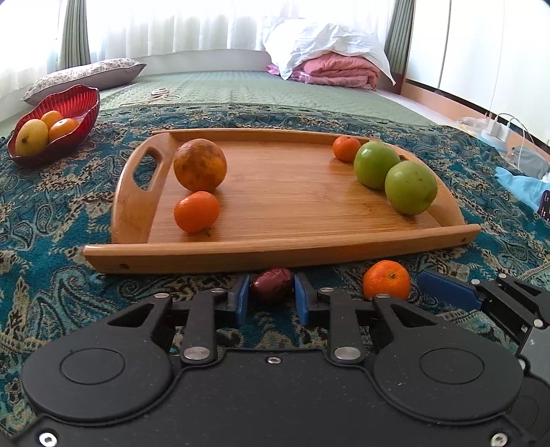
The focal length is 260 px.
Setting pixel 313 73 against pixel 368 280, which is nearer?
pixel 368 280

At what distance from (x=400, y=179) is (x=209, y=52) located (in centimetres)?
159.6

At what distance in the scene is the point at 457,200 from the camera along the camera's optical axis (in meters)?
0.300

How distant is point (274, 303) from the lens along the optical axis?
0.151 m

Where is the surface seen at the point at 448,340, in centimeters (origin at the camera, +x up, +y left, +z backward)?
(-3.6, -5.2, -5.6)

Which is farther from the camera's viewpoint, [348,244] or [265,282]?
[348,244]

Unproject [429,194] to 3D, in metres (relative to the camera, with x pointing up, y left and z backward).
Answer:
(0.023, -0.159, -0.228)

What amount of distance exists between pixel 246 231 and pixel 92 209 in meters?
0.161

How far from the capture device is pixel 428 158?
450mm

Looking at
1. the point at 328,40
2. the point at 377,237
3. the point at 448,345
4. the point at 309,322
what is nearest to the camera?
the point at 448,345

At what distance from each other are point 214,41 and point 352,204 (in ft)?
5.176

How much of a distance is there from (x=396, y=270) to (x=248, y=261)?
0.344 ft

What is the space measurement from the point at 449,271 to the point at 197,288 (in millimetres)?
221

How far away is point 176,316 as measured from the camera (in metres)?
0.089

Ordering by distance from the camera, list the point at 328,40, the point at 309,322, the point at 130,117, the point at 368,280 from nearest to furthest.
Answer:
the point at 309,322
the point at 368,280
the point at 130,117
the point at 328,40

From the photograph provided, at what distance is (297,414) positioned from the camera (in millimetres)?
41

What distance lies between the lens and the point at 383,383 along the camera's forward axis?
4.6 cm

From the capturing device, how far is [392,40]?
4.474 feet

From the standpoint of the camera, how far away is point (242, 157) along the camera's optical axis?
322mm

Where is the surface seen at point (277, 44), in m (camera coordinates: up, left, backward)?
(0.981, -0.027, -1.228)

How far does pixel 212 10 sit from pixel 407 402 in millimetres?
1787

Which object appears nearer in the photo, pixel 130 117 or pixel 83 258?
pixel 83 258

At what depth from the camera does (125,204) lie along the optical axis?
0.608 ft
